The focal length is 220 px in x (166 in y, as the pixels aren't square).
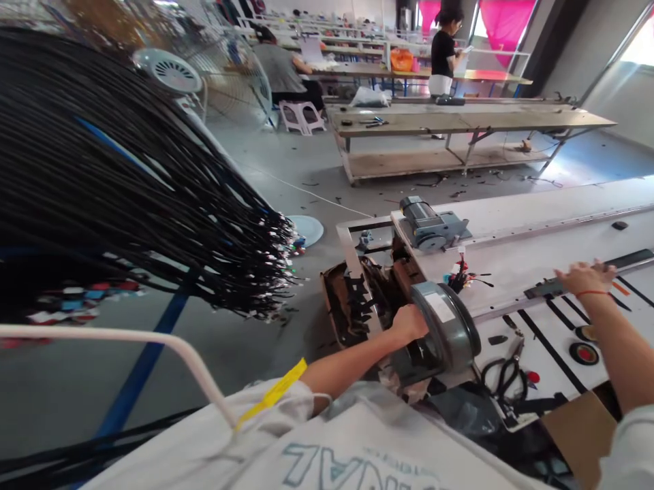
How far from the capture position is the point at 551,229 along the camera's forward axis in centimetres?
55.0

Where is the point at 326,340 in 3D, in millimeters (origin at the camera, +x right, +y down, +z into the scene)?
(4, 767, 1460)

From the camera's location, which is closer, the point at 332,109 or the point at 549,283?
the point at 549,283

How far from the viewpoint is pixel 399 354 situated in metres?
0.468

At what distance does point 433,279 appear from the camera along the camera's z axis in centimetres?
53.8

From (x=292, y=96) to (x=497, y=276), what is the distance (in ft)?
12.136

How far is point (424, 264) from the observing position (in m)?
0.596

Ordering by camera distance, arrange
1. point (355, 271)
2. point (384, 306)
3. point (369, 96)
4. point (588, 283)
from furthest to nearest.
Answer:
point (369, 96) > point (384, 306) > point (355, 271) > point (588, 283)

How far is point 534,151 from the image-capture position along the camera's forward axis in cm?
194.4

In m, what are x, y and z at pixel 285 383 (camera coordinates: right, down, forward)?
(-0.025, 0.125, 0.177)

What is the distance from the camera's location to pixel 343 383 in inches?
13.83

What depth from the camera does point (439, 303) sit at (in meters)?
0.346

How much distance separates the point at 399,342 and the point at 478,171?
265.4 centimetres

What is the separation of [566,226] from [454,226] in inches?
19.59

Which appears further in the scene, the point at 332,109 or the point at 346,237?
the point at 332,109

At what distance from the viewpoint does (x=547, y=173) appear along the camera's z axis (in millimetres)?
1793

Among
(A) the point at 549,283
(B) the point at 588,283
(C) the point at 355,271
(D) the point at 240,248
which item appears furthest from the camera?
(D) the point at 240,248

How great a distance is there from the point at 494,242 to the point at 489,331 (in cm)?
37.0

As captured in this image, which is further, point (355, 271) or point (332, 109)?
point (332, 109)

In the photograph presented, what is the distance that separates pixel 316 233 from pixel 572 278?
1.807m

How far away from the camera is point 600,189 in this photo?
613 millimetres

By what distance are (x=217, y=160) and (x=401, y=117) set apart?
1.273 m

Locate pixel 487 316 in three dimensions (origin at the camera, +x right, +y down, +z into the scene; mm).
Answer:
(383, 250, 448)
